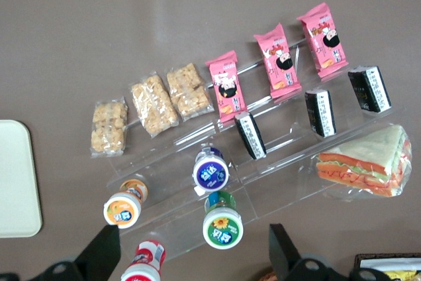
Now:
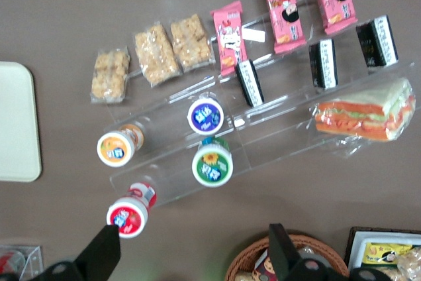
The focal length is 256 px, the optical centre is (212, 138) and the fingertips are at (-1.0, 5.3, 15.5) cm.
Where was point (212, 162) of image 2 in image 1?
[222, 226]
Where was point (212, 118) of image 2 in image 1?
[218, 175]
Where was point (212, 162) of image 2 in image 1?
[223, 226]
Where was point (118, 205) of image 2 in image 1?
[130, 274]
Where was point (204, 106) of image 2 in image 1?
[209, 165]
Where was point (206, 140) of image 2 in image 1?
[212, 196]
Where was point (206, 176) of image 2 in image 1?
[217, 240]
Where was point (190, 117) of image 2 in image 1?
[196, 176]
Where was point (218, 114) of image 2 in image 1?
[223, 172]
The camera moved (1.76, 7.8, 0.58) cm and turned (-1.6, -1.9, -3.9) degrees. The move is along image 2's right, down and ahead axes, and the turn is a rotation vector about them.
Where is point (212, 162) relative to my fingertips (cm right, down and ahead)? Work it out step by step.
Same point in image 1: (222, 226)
Lens distortion: small
Corrected for the turn = (222, 226) rotated by (1.6, 1.9, 3.9) degrees = (225, 219)
Disparity in y = 219 - 162 = 57 px
Pixels from centre = 219 - 138 = 81 px
Depth = (focal length * move down - pixels from centre * move ahead) / disparity = (256 * 7.8 - 81 * 0.58) / 57 = (1996.8 - 46.98) / 57 = 1949.82 / 57 = 34.2 cm
Right of the camera = (x - centre x) * depth / focal length = (212 - 212) * 34.2 / 256 = 0.0 cm
Down from the camera = (y - centre y) * depth / focal length = (162 - 138) * 34.2 / 256 = 3.2 cm
From the fingertips = (right, down, depth) - fingertips = (0.0, 3.2, 34.2) - (-1.0, 5.3, 15.5) = (1.0, -2.1, 18.7) cm
Between the fingers? no
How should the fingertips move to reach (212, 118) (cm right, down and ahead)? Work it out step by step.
Same point in image 1: (218, 175)
Lens distortion: small
Corrected for the turn = (218, 175) rotated by (1.6, 1.9, 3.9) degrees = (224, 168)
Disparity in y = 168 - 118 = 50 px
Pixels from centre = 168 - 138 = 30 px
Depth = (focal length * move down - pixels from centre * move ahead) / disparity = (256 * 7.8 - 30 * 0.58) / 50 = (1996.8 - 17.4) / 50 = 1979.4 / 50 = 39.6 cm
Right of the camera = (x - centre x) * depth / focal length = (212 - 212) * 39.6 / 256 = 0.0 cm
Down from the camera = (y - centre y) * depth / focal length = (118 - 138) * 39.6 / 256 = -3.1 cm
From the fingertips = (right, down, depth) - fingertips = (0.0, -3.1, 39.6) - (-1.0, 5.3, 15.5) = (1.0, -8.4, 24.1) cm
Between the fingers? no
